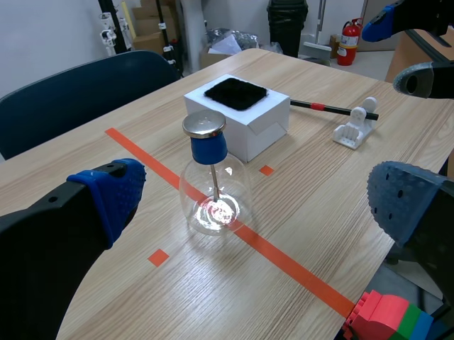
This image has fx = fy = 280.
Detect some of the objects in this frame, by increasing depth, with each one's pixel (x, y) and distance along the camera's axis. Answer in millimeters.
colorful toy block: [376, 316], 251 mm
white box: [247, 132], 438 mm
white plastic stand: [352, 134], 491 mm
black rod: [316, 106], 553 mm
dark blue chair: [32, 115], 580 mm
cardboard box: [154, 42], 2193 mm
black rod: [169, 55], 2243 mm
black trash bin: [286, 18], 2245 mm
cardboard box: [147, 18], 2259 mm
cardboard box: [207, 59], 2358 mm
red fire extinguisher: [351, 32], 2411 mm
cardboard box: [334, 42], 2548 mm

